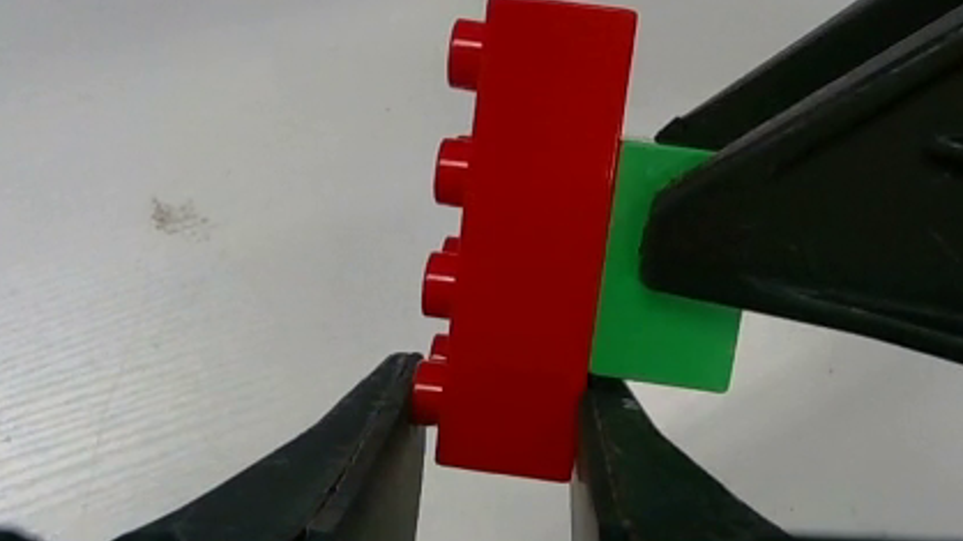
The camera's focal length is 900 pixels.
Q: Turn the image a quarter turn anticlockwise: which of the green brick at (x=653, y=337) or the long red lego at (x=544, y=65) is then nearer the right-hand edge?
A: the green brick
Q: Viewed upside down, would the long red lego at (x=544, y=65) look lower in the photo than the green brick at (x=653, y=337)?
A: yes
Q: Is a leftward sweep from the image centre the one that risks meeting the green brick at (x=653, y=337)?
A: no
